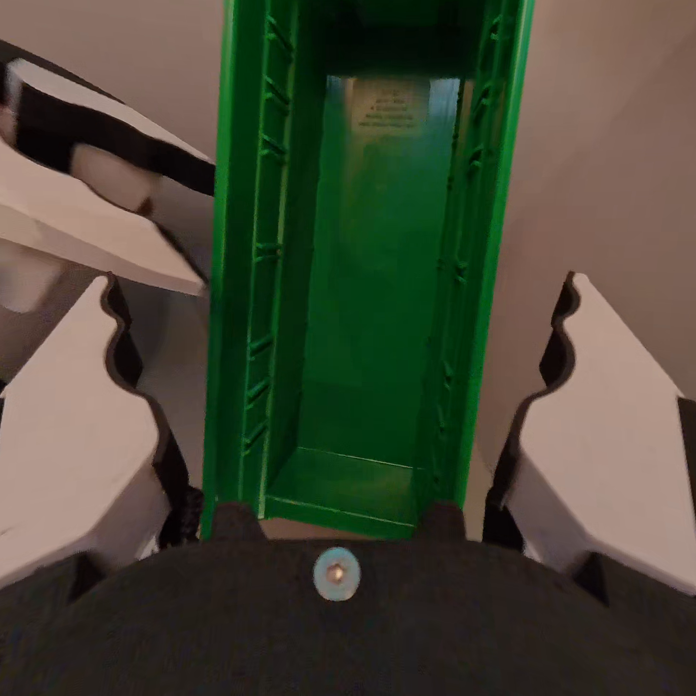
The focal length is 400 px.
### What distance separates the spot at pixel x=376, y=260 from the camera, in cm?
20.5

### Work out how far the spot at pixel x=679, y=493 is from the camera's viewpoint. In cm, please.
6.7

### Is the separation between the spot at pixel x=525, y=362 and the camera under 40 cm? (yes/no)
Yes

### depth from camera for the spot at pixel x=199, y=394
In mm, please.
287

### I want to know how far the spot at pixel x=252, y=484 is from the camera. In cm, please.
19.4

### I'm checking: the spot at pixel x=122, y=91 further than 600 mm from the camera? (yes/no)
No

